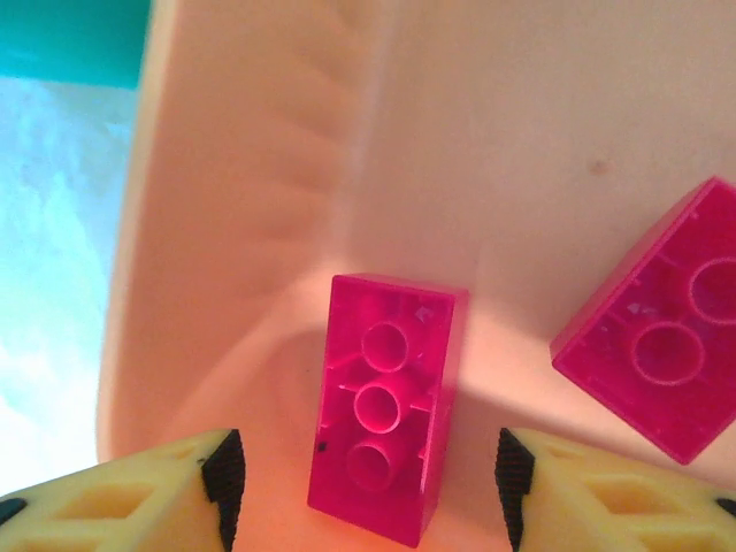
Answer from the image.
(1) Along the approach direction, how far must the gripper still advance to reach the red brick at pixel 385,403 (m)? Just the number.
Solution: 0.022
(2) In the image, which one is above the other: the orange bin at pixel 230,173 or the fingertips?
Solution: the orange bin at pixel 230,173
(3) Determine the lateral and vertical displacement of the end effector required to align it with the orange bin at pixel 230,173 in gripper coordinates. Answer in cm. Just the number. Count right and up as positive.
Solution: [-3.2, 5.0]
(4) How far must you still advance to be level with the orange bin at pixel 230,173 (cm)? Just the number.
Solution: 3.6
